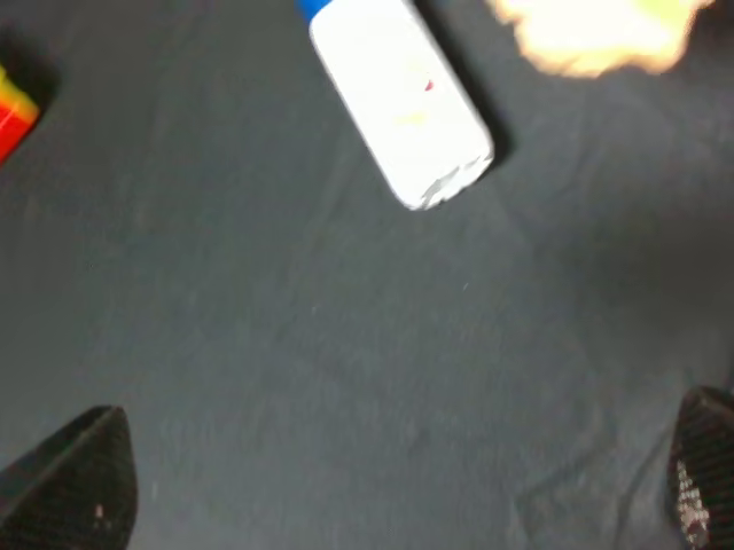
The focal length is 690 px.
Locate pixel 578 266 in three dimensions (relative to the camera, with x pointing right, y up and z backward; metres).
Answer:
(0.098, 0.006, -0.334)

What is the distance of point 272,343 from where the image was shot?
1.148ft

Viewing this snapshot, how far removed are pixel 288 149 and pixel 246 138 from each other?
24mm

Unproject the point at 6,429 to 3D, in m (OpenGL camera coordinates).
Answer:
(-0.190, -0.077, -0.362)

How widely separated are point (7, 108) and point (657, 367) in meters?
0.35

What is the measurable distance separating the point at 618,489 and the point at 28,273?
1.025 feet

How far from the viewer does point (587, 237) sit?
335 millimetres

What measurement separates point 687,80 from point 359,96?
0.522 ft

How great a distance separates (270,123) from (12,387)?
19.2 centimetres

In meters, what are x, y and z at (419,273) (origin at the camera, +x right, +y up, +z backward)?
(0.022, 0.003, -0.345)

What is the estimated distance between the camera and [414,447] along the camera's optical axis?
0.33 metres

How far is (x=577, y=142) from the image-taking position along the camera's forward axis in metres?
0.34

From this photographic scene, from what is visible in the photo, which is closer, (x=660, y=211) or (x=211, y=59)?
(x=660, y=211)

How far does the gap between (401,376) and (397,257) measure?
5.9cm

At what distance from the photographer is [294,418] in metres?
0.34

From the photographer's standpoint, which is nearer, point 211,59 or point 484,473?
point 484,473

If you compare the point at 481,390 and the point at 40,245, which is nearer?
the point at 481,390

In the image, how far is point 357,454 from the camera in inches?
13.28

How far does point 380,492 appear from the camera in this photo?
1.095ft

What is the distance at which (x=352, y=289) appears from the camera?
13.70 inches

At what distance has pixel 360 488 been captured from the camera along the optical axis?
0.34 metres
